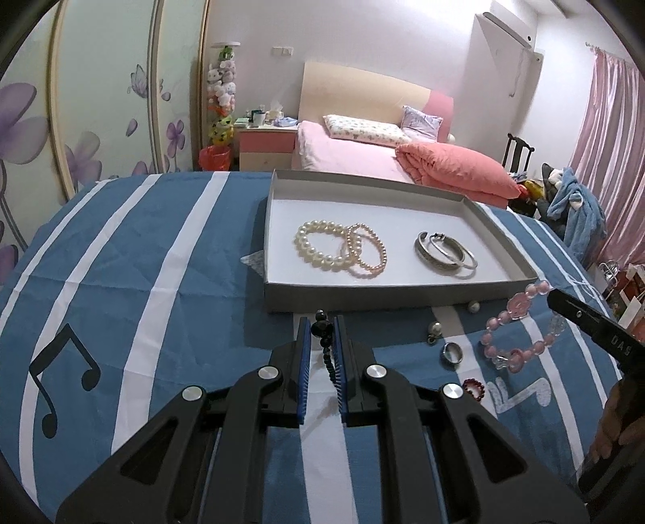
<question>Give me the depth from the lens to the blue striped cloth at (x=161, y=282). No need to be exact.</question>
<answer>roughly 19cm</answer>
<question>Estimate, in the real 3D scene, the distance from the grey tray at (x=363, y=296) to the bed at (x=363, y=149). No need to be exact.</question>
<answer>roughly 157cm</answer>
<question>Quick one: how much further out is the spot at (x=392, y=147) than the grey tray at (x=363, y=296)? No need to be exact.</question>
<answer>roughly 151cm</answer>
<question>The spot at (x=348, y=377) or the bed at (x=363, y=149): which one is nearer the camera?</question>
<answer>the spot at (x=348, y=377)</answer>
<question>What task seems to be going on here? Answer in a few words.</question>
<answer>sorting jewellery into a tray</answer>
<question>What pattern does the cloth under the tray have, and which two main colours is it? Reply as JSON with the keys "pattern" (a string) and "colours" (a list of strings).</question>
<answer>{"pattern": "stripes", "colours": ["blue", "white"]}</answer>
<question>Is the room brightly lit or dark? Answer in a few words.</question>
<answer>brightly lit</answer>
